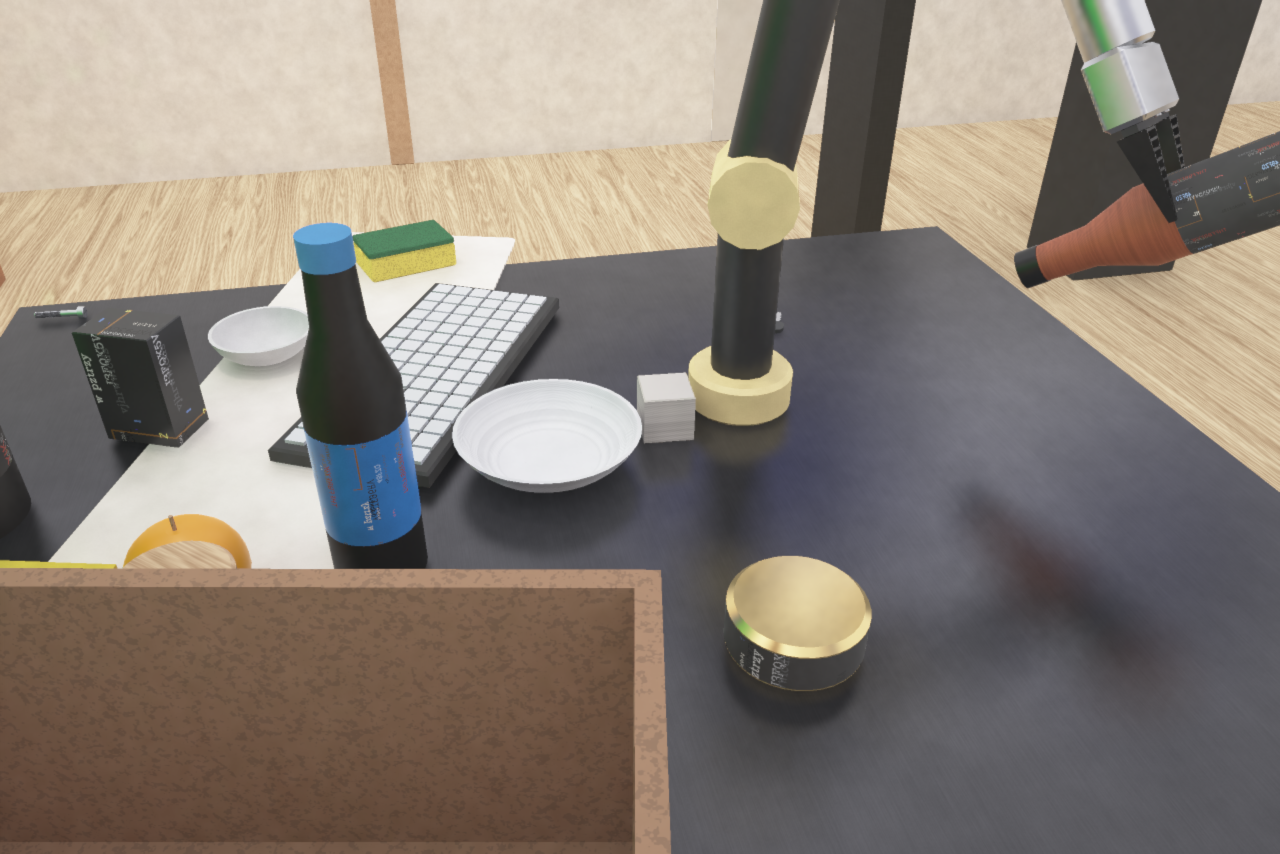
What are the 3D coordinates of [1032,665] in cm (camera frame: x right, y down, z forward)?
(23.3, 14.1, 58.1)

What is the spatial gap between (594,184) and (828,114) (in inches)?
48.88

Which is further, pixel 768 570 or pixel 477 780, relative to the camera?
pixel 768 570

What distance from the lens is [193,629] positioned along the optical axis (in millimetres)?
398

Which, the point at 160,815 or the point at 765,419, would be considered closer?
the point at 160,815

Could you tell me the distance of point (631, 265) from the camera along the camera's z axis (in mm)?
1053

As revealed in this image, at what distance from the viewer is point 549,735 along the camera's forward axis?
1.428ft

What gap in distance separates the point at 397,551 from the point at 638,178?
3001 millimetres

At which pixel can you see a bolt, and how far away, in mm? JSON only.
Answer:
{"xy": [64, 313], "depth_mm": 933}

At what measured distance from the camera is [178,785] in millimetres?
453

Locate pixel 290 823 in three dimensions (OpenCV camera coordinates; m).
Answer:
(-0.167, 0.190, 0.469)

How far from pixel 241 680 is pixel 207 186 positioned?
334.4cm

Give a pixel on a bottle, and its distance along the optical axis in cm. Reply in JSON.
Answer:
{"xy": [354, 415], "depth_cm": 55.0}

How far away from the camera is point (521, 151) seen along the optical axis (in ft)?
11.965

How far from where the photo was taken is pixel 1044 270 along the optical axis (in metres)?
0.753

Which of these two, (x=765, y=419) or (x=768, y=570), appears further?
(x=765, y=419)

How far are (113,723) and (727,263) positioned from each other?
498mm

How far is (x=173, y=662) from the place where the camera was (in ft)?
1.340

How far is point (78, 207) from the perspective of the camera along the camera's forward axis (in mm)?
3176
